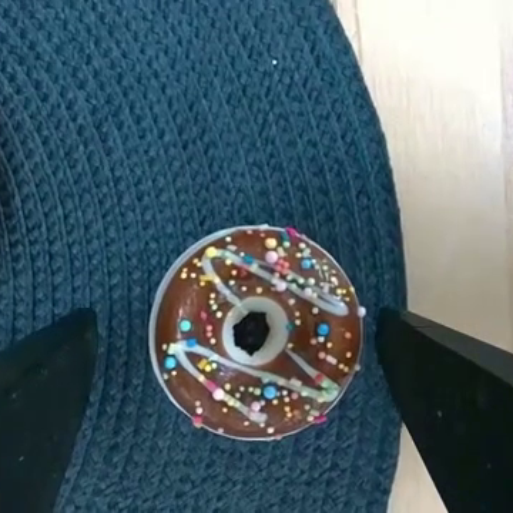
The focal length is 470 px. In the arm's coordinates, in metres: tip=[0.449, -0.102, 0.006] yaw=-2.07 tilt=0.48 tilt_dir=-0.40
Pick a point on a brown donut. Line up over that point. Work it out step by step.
Brown donut: pixel (257, 331)
Spot straight below the gripper: (247, 333)
Offset right in the image ≈ 0.002 m
Offset up in the image ≈ 0.001 m
Image right, in the arm's axes = (cos(yaw), sin(yaw)) = (cos(-2.07), sin(-2.07)) = (-0.479, -0.878)
Image up, in the arm's axes = (-sin(yaw), cos(yaw)) = (0.878, -0.479)
Move = offset right × image right + offset up × image up = 0.002 × (-0.479, -0.878) + 0.001 × (0.878, -0.479) = (0.000, -0.002) m
Target = tip + move = (0.449, -0.102) + (0.000, -0.002) = (0.449, -0.104) m
Distance to move = √(0.000² + (-0.002)²) = 0.002 m
Lined up already (within 0.02 m)? 0.002 < 0.02, so yes
